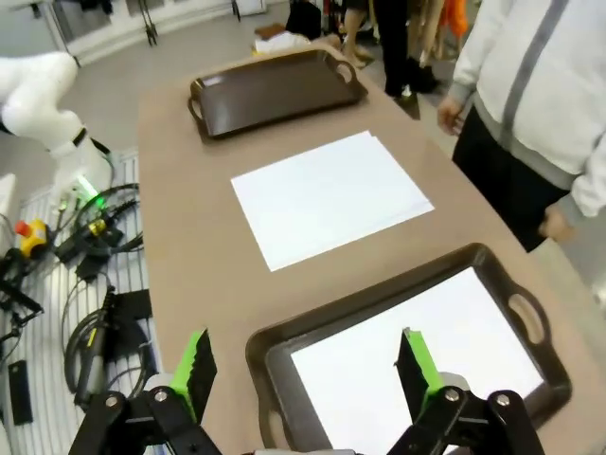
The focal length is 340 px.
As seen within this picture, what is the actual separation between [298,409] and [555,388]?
0.36m

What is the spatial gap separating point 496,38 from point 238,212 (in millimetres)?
679

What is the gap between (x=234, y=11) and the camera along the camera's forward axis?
3481 mm

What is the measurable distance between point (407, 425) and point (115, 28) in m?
4.71

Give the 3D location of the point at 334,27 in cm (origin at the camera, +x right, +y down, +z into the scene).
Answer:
(26.1, -192.3, 272.0)

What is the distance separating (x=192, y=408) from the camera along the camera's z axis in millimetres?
102

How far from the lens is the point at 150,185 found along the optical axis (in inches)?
25.19

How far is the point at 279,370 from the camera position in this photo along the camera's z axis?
419 millimetres

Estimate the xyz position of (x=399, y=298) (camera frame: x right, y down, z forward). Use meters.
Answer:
(0.131, 0.085, 0.465)

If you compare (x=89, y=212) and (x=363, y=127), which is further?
(x=89, y=212)

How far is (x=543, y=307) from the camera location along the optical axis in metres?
0.44

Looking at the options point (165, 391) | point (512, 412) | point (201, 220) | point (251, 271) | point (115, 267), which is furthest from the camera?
point (115, 267)

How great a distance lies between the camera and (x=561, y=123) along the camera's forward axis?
48.8 cm

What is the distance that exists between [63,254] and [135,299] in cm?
27.3

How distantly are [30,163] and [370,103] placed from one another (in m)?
3.00

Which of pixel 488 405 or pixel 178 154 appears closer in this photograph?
pixel 488 405

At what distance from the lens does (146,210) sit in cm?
59.9

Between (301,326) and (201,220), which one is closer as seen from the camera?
(301,326)

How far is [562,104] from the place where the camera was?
46.5 centimetres

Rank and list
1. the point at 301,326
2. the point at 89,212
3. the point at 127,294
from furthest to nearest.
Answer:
the point at 89,212 → the point at 127,294 → the point at 301,326

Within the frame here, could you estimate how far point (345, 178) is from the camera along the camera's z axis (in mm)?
610

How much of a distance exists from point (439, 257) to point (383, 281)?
9.1 centimetres

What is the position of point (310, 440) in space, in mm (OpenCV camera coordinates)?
(5, 245, 363)
